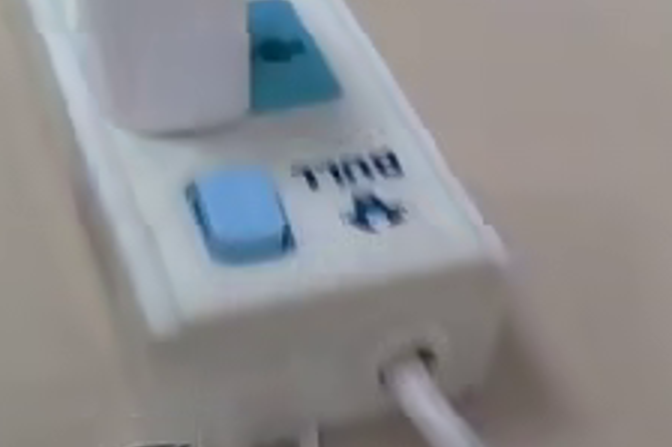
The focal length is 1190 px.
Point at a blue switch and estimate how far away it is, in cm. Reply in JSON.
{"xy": [232, 202], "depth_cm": 17.6}
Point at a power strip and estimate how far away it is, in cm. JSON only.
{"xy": [298, 247], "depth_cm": 17.7}
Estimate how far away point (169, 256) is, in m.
0.172
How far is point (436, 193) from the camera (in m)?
0.190
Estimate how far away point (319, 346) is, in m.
0.180
